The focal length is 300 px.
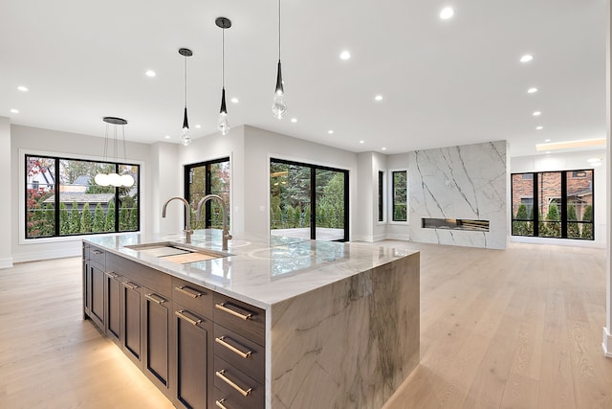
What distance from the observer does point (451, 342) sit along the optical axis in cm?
270

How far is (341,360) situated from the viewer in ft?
4.89

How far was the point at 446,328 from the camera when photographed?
3002mm

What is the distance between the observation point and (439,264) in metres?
5.94

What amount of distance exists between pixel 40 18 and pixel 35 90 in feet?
7.45

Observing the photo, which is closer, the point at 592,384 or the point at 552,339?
the point at 592,384

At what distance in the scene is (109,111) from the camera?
17.4 ft

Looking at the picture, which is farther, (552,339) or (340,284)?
(552,339)

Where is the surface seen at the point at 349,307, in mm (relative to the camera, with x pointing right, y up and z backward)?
(223, -529, -1540)

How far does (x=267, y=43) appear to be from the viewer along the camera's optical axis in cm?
307

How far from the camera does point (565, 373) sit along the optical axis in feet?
7.33

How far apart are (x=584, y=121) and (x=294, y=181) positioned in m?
6.11

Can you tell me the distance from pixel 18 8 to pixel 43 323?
296 centimetres

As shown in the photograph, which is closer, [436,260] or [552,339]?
[552,339]

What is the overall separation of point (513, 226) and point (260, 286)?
35.5 ft

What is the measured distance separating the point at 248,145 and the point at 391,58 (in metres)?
3.65

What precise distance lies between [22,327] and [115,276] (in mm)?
1597

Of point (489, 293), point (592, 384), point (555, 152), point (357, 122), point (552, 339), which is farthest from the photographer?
point (555, 152)

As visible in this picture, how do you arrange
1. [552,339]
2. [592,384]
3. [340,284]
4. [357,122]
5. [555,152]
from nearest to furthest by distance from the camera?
[340,284]
[592,384]
[552,339]
[357,122]
[555,152]

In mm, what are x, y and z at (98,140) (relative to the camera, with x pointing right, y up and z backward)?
(-5023, 1555, -7289)

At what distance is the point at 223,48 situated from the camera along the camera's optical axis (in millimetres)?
3158

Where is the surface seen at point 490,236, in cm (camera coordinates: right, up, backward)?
(486, -83, -794)

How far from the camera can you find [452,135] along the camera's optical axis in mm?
7168
